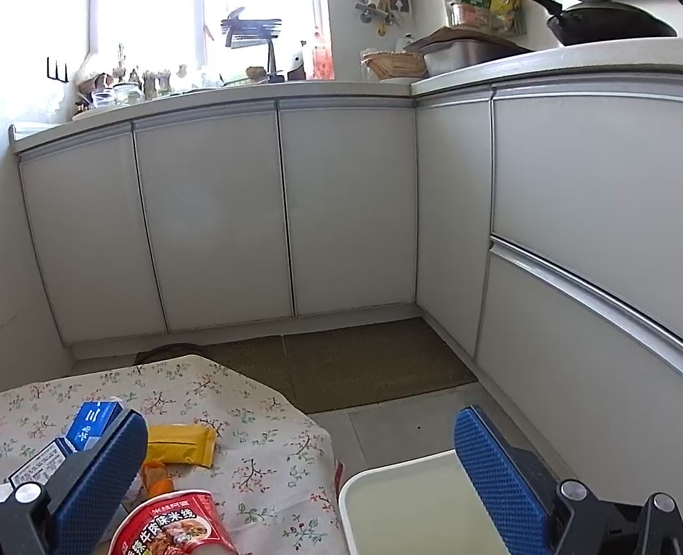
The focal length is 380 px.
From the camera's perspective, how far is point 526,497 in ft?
0.217

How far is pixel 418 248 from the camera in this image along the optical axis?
3.827ft

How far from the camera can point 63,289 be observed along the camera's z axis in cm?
93.8

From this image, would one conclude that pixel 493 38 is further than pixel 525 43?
No

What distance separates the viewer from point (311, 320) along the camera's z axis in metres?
1.184

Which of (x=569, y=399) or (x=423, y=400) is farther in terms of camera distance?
(x=423, y=400)

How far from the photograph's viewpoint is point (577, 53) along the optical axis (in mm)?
404

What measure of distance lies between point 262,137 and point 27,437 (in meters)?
0.881

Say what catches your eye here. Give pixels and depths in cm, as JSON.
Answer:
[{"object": "white bin", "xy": [430, 546], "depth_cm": 43.9}]

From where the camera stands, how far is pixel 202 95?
0.863m

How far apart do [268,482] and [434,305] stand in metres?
0.817

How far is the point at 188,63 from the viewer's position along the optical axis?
1.344 meters

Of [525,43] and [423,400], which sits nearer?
[423,400]

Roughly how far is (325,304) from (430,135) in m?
0.595

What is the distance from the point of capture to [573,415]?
1.757 feet

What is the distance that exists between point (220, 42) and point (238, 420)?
1.316 m

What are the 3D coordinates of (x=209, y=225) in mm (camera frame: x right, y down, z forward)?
(-362, -149, 997)

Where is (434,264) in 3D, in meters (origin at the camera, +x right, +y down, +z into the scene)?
(0.269, -0.039, 1.068)
